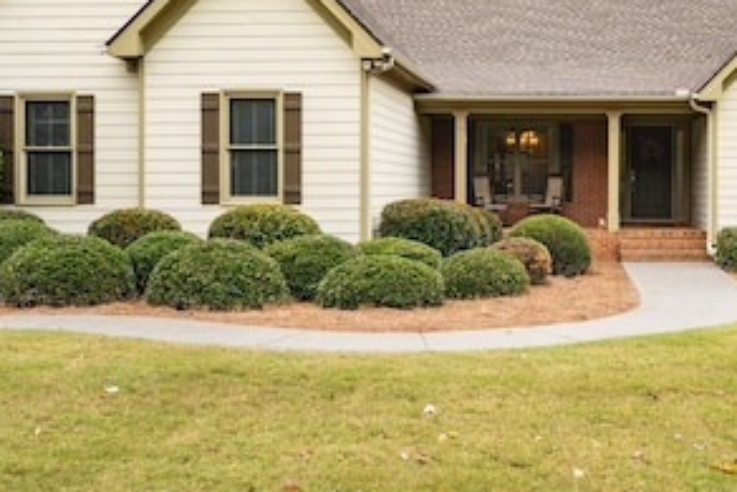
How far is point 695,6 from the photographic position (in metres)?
18.5

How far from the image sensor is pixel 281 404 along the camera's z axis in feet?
21.3

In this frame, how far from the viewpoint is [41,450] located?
18.7 ft

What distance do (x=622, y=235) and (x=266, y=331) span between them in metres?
9.28

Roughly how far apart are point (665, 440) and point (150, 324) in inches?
227

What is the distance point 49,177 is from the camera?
1566 cm

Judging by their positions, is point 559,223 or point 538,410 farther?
point 559,223

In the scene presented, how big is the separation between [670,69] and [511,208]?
4.38m

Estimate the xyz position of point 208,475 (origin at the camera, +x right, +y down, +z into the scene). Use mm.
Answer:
(-811, 1198, 5213)

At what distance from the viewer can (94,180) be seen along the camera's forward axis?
1541cm

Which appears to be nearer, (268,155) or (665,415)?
(665,415)

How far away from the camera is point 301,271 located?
11.2 metres

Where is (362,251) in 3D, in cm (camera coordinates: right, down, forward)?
(-5, 5, 1180)

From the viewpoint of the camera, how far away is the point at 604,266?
1508 cm

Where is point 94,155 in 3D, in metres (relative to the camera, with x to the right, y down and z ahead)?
(-4.29, -1.52, 15.38)

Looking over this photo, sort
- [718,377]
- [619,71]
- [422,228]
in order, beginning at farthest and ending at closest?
[619,71], [422,228], [718,377]

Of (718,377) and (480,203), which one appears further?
(480,203)

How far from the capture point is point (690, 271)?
46.5 feet

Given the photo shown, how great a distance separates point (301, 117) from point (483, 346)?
21.6 ft

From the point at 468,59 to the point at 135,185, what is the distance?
22.5 ft

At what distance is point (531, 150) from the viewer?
19152mm

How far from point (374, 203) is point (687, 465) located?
9.46 metres

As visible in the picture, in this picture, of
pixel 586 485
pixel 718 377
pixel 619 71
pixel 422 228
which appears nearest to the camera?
pixel 586 485
